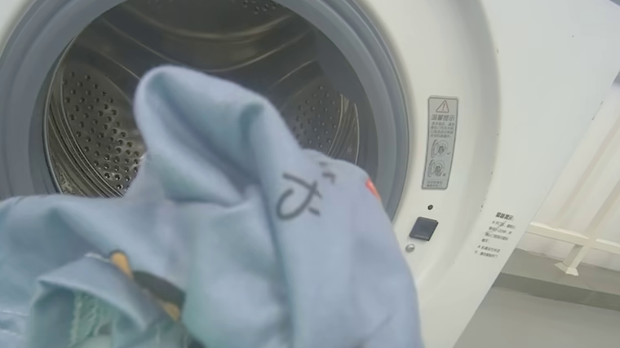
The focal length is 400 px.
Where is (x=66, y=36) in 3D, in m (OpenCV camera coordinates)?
(-0.162, -0.092, 0.262)

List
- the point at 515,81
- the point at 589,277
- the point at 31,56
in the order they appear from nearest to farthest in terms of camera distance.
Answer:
the point at 31,56, the point at 515,81, the point at 589,277

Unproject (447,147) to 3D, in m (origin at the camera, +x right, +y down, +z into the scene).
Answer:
(0.116, -0.021, 0.363)

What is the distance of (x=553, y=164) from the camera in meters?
0.371

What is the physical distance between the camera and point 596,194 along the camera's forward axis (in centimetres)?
158.2

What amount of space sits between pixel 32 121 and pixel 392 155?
28.1 centimetres

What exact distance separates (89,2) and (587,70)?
37.1cm

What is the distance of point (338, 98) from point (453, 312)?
0.247m

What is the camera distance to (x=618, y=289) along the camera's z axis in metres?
1.617

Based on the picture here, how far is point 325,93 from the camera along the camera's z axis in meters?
0.372

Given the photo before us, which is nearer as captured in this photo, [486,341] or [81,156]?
[81,156]

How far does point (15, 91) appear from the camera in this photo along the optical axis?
0.864 feet

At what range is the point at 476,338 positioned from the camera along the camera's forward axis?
1.107 m

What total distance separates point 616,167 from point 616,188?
0.077 m

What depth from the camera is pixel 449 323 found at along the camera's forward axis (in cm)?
41.8

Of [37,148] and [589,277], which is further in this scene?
[589,277]

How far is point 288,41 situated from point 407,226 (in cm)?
19.6

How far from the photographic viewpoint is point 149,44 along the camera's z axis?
35.9 centimetres

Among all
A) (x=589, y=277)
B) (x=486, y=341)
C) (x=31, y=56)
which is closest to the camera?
(x=31, y=56)

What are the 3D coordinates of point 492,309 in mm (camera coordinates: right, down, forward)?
(591, 442, 1309)

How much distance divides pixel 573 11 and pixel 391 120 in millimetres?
150

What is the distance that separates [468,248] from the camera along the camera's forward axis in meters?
0.387
